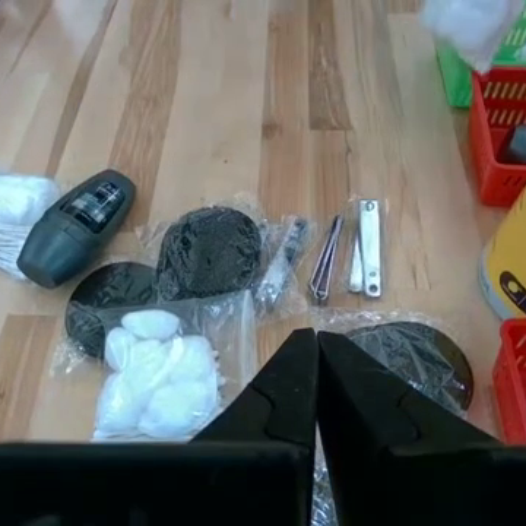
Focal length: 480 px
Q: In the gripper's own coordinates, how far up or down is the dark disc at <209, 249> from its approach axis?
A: down 5.4 centimetres
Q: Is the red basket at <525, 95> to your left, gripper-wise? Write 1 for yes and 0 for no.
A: 0
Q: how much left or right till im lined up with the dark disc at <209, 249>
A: left 5.7 centimetres
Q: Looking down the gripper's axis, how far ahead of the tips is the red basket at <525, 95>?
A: about 32.8 centimetres
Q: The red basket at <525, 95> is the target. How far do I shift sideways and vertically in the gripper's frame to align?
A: right 20.2 centimetres, then up 5.1 centimetres
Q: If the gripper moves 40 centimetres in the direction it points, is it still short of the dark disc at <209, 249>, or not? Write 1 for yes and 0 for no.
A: 0
